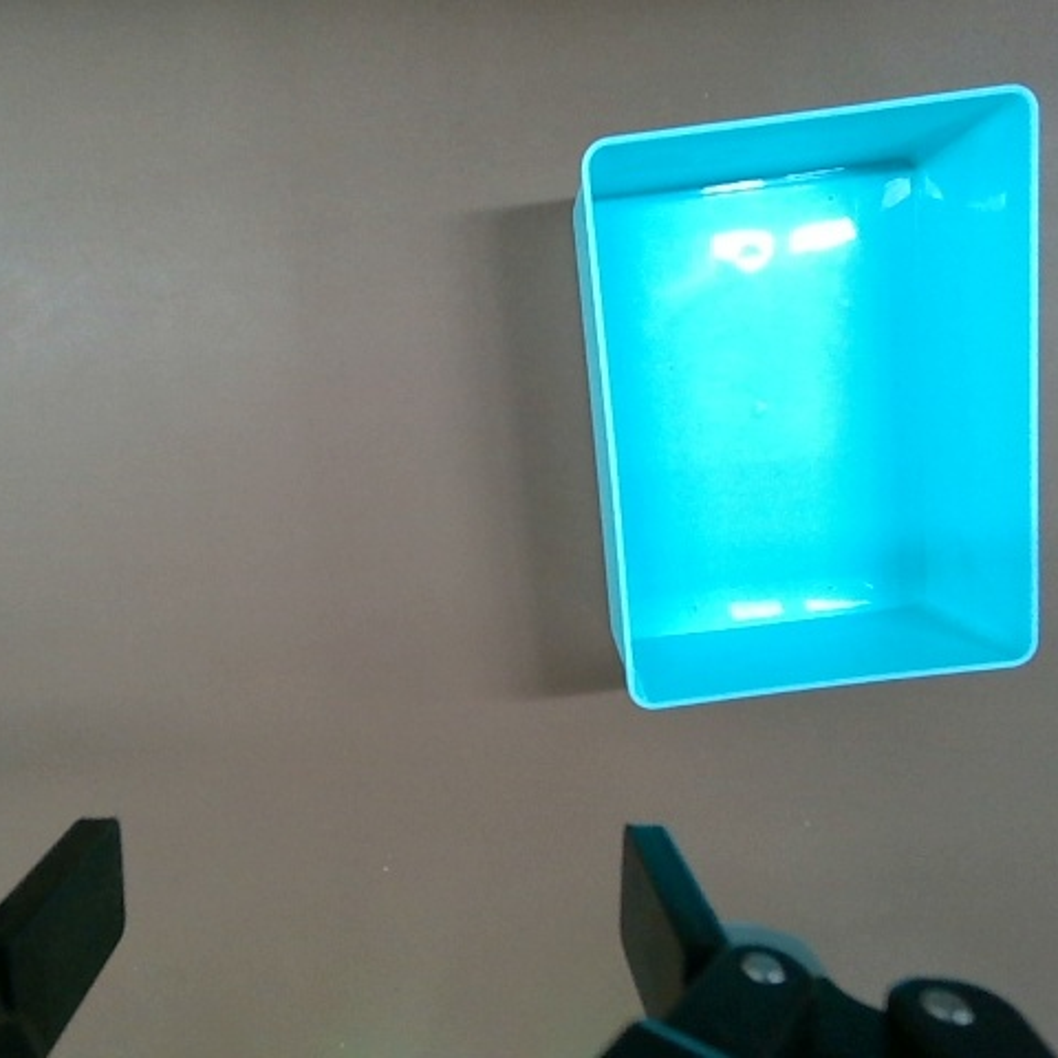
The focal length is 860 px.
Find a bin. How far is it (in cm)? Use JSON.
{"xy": [812, 397], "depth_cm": 57.4}
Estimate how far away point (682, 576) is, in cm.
59.5
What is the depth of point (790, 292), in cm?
56.2
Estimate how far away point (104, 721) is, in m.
0.615
